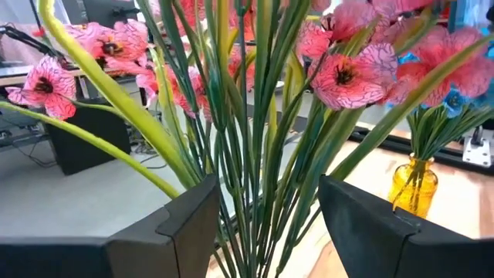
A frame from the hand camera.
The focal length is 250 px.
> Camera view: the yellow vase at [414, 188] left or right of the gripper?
Right, judging by the image.
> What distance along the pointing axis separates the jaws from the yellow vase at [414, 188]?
That'd be 262 millimeters.
